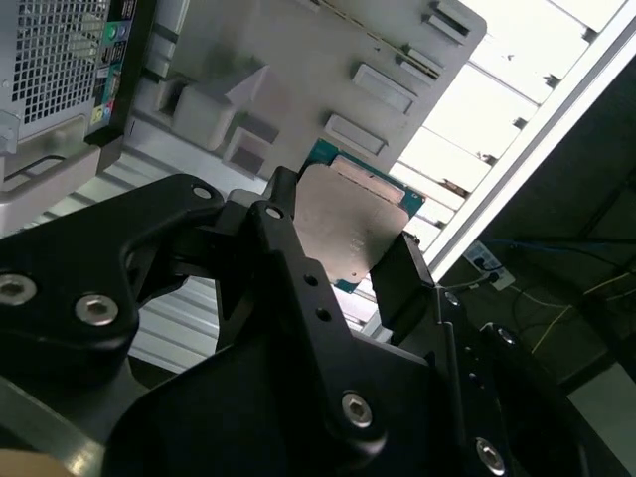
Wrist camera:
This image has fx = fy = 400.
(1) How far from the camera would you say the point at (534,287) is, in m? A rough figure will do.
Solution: 1.40 m
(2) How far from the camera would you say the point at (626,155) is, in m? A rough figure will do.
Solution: 1.15 m
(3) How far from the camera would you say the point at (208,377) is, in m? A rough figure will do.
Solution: 0.07 m
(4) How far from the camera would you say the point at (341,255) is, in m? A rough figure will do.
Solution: 0.16 m
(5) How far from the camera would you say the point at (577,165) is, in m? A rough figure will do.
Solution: 1.17 m
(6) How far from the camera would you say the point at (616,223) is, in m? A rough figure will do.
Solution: 1.21 m
